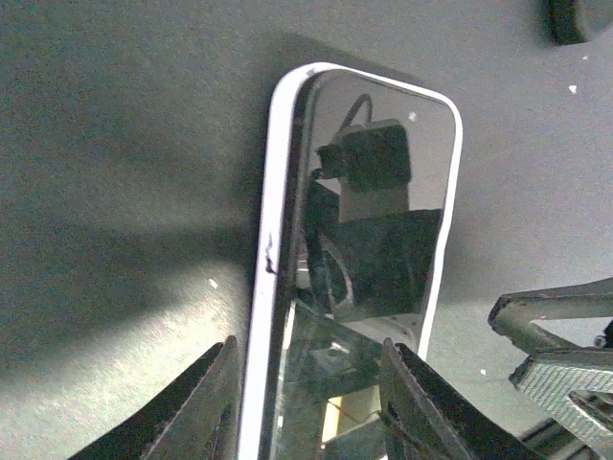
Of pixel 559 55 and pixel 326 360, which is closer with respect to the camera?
pixel 326 360

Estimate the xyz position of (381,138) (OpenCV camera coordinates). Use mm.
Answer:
(25, -32, 127)

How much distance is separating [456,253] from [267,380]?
0.341 feet

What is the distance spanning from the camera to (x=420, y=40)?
13.9 cm

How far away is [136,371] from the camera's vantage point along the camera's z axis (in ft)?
0.360

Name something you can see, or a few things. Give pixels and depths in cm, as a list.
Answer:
- pale case (279,192): 11.5 cm

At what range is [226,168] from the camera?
0.111 metres

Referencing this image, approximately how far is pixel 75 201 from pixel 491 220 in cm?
17.5

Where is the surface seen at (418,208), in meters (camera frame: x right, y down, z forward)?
(0.042, -0.010, 0.144)

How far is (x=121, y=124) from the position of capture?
0.311ft

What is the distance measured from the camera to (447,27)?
5.67 inches

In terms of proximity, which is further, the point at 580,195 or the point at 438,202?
the point at 580,195

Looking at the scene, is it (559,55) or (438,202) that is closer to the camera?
(438,202)

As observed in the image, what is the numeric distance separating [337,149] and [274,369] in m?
0.078

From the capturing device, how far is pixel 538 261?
0.715ft

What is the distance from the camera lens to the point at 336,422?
0.497 ft

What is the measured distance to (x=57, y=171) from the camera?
0.295 feet
